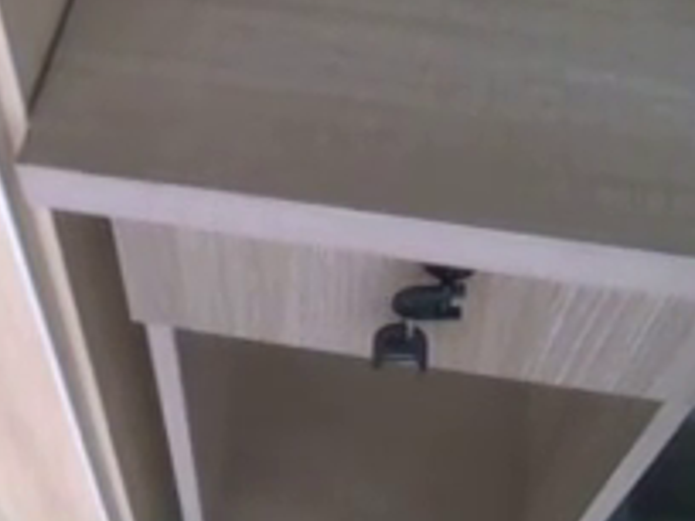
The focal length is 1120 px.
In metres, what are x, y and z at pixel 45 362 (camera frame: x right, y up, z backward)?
(-0.162, -0.056, -0.592)

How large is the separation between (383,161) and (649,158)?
4.15 inches

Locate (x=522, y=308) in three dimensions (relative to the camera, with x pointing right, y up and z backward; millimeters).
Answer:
(76, -21, -501)

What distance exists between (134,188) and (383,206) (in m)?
0.10

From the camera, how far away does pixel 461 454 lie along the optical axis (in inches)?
39.91

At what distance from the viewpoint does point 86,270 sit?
561mm

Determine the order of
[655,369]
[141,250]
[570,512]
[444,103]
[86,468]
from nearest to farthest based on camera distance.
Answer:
[444,103] → [141,250] → [655,369] → [86,468] → [570,512]

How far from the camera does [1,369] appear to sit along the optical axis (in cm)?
60.8

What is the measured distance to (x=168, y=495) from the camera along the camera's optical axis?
948 millimetres

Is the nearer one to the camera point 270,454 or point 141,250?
point 141,250

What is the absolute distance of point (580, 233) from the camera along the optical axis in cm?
43.1

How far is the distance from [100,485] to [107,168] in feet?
1.26

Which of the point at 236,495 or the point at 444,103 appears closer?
the point at 444,103

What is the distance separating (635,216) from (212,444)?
49.0cm

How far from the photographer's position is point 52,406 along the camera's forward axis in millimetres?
643

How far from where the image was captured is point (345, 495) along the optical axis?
98.5 cm

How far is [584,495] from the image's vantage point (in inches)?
29.98

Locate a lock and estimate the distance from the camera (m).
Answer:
(417, 308), 0.473 m
